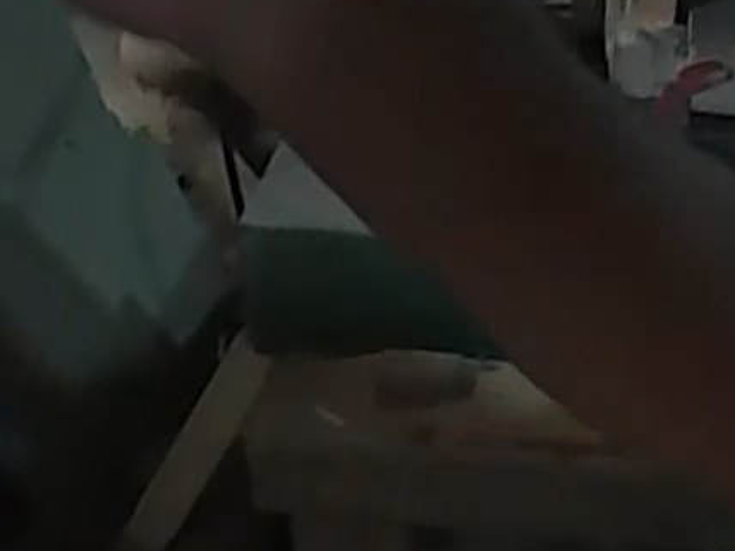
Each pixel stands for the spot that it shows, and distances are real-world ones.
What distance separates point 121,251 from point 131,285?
0.05m

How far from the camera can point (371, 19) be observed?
8.56 inches

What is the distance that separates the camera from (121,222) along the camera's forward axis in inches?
43.82

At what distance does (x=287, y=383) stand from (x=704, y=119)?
36.8 centimetres

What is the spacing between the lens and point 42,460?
105.7 centimetres

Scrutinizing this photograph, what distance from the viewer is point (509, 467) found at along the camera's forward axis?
778mm

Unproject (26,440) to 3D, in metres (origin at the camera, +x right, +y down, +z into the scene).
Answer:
(-0.294, 0.143, 1.052)

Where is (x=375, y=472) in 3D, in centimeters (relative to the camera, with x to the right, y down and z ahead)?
(0.6, 13.0, 76.9)

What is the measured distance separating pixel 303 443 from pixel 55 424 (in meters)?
0.36

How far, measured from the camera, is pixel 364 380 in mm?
805

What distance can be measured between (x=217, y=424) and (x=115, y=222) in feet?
0.94

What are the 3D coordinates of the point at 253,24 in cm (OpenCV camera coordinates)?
(-2.0, -4.6, 21.1)

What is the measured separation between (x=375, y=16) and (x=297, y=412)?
23.27 inches

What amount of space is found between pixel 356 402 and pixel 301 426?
0.04m

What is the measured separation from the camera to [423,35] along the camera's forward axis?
228 mm

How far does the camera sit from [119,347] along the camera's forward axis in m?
1.12

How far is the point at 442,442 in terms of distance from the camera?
2.502 feet

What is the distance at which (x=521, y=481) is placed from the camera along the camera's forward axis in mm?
786
